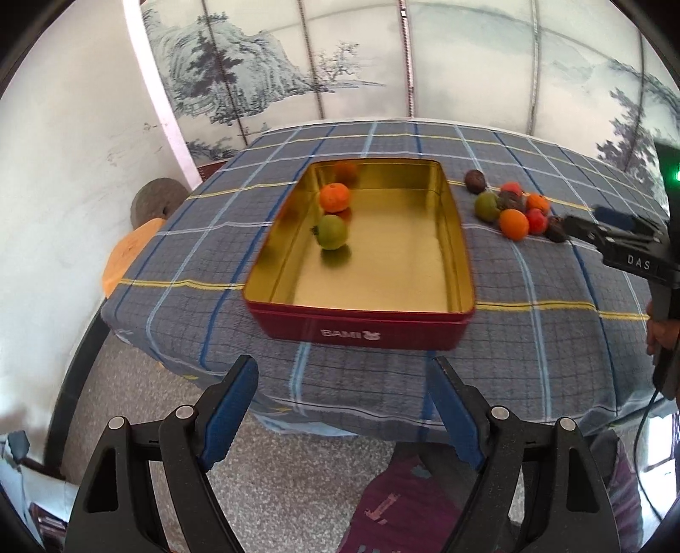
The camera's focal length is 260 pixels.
Split the photo with one vertical cut so the small orange fruit seen at (x=539, y=202) and the green fruit seen at (x=331, y=229) land in different parts: is the small orange fruit seen at (x=539, y=202) in the right or left part?

Right.

Which direction, left or right, is a sideways-moving arm going if it passes over the small orange fruit seen at (x=539, y=202) before the green fruit seen at (x=331, y=229)?

Left.

